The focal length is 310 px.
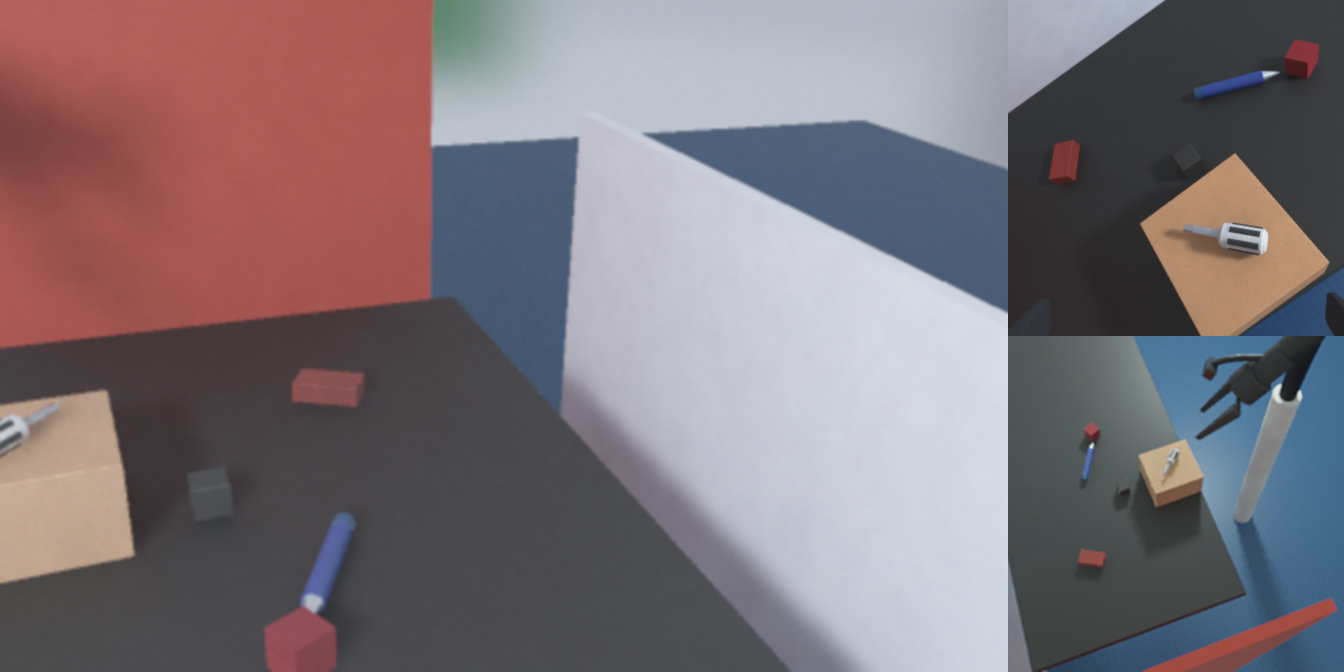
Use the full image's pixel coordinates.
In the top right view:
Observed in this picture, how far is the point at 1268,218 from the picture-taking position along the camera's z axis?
0.295m

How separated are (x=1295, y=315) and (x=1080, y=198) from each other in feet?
3.145

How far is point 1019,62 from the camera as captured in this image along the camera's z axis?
74.2 centimetres

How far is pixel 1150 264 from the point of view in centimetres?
40.4

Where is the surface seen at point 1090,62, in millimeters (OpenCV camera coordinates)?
(-165, -204, 613)

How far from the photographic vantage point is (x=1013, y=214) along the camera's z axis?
52.1 centimetres

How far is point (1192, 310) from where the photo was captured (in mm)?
286

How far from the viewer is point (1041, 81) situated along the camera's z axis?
2.631 feet

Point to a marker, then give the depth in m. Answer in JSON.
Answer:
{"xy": [1233, 84], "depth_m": 0.454}

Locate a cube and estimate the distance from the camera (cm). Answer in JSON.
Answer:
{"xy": [1301, 59], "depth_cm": 41.1}

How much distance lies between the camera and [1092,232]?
1.491 feet

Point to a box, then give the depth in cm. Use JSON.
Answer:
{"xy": [1225, 273], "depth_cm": 28.8}

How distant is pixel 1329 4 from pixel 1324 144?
241 mm

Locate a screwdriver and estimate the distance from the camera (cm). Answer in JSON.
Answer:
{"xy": [1235, 237], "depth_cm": 27.5}

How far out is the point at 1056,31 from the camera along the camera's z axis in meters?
0.729

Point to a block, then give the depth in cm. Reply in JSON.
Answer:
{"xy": [1064, 162], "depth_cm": 50.1}

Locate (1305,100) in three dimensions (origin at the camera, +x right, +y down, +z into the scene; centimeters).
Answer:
(17.6, -9.1, 42.1)
